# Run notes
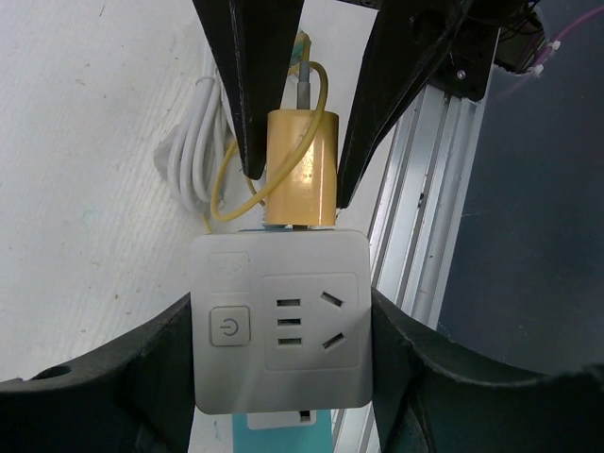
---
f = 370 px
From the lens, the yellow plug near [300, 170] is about 13 cm away.
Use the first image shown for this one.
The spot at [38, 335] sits 27 cm from the camera.
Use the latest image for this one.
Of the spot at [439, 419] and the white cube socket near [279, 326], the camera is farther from the white cube socket near [279, 326].
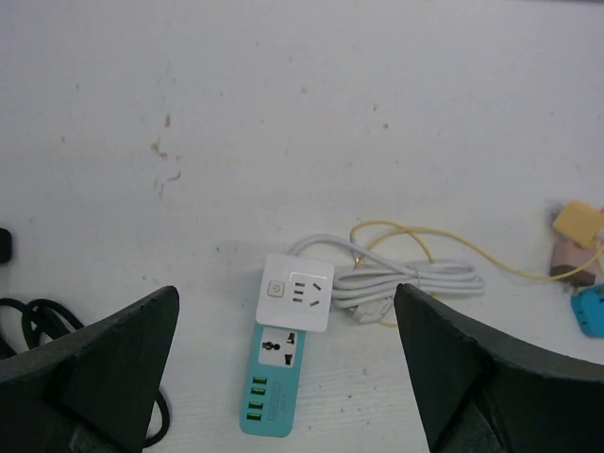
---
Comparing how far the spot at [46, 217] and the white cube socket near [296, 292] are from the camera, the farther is the spot at [46, 217].
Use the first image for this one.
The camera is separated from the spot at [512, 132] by 40 cm.
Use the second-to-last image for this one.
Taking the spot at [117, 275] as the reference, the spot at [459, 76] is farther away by 9 cm.
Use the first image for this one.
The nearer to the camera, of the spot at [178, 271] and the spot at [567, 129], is the spot at [178, 271].
